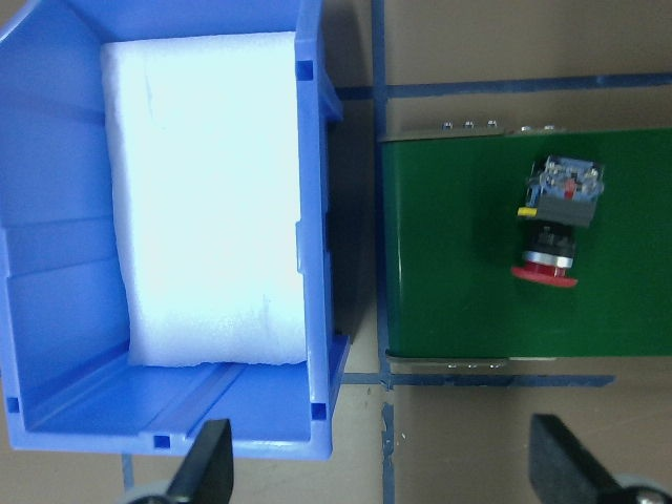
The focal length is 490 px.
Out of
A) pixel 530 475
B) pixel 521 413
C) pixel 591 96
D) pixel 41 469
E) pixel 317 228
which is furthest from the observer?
pixel 41 469

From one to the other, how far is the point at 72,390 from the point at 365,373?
0.721ft

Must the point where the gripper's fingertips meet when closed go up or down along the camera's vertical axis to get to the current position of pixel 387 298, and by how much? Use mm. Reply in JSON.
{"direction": "up", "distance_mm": 27}

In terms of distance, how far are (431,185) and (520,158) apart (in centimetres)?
5.8

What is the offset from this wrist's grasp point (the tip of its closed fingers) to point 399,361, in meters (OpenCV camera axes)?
(0.029, 0.016, 0.171)

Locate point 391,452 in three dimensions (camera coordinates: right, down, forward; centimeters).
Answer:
(4.5, 16.9, 41.5)

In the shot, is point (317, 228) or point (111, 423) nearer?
point (317, 228)

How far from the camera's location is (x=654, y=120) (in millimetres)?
367

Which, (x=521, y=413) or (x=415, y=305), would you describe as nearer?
(x=415, y=305)

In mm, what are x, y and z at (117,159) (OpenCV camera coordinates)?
(-173, -74, 380)

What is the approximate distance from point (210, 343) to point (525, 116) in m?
0.303

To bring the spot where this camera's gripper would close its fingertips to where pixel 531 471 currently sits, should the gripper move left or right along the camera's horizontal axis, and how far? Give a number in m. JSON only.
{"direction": "right", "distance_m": 0.045}

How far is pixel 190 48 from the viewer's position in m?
0.366

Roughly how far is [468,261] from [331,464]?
0.737 feet

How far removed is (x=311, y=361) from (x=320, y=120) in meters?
0.133

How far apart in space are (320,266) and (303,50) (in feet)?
0.371

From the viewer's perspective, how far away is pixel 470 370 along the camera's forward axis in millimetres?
400

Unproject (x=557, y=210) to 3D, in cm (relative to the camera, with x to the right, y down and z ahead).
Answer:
(13.6, -2.7, 30.4)

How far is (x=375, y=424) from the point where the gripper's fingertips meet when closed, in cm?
26.9

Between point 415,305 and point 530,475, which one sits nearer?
point 530,475

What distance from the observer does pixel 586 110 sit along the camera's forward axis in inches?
14.56

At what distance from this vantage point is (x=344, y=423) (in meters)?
0.417

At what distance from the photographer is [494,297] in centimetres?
32.0

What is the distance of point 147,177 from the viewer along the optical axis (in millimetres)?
378

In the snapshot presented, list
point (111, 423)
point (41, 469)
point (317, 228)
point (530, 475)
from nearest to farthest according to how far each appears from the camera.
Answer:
point (530, 475) < point (317, 228) < point (111, 423) < point (41, 469)

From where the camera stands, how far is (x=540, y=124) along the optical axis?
0.374 meters

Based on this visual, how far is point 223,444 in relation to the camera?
0.136 meters
